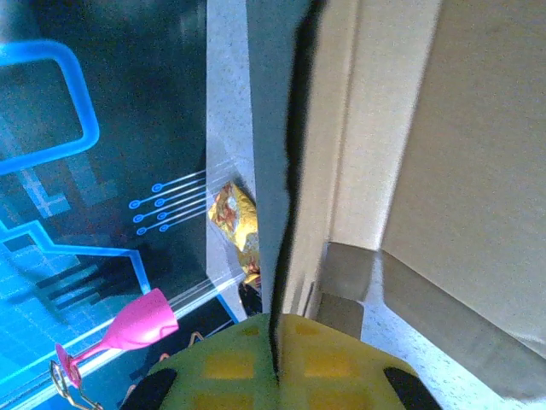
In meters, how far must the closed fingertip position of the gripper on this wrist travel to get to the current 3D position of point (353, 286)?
0.260

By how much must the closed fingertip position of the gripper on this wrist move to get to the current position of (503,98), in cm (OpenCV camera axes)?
(11.7, -9.1, 7.7)

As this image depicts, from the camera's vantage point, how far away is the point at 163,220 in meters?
0.587

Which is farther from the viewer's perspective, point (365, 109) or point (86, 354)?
point (86, 354)

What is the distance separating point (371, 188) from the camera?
0.258m

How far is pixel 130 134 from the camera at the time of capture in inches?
16.53

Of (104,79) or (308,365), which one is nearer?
(308,365)

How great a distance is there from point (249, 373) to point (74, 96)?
0.377 metres

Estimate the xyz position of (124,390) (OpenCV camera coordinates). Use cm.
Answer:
(-33.2, 40.3, 73.1)

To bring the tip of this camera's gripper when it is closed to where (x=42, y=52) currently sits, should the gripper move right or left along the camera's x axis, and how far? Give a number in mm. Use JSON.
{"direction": "left", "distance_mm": 213}

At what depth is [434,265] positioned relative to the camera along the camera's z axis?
0.252 m

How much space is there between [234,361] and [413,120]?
0.195 meters

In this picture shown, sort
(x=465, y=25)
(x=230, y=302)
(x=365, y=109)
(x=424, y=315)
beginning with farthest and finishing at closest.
(x=230, y=302), (x=424, y=315), (x=365, y=109), (x=465, y=25)

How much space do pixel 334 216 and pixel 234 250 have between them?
349 millimetres

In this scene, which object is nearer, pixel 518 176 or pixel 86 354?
pixel 518 176

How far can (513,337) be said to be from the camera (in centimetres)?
22.6

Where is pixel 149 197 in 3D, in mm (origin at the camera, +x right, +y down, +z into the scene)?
(-196, -17, 525)

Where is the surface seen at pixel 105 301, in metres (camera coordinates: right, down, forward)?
(-0.334, 0.183, 0.655)

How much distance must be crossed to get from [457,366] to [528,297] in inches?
4.25

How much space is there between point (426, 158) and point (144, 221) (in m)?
0.469

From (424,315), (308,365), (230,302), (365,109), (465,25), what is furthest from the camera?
(230,302)

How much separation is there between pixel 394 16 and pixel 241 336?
7.72 inches

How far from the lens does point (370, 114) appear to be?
22.5cm

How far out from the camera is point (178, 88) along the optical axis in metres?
0.415

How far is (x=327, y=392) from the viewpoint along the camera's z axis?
2.32 inches

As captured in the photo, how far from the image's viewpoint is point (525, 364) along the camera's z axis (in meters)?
0.228

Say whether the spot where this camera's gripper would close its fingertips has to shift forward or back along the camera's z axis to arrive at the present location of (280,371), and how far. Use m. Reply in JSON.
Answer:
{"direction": "back", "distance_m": 0.030}
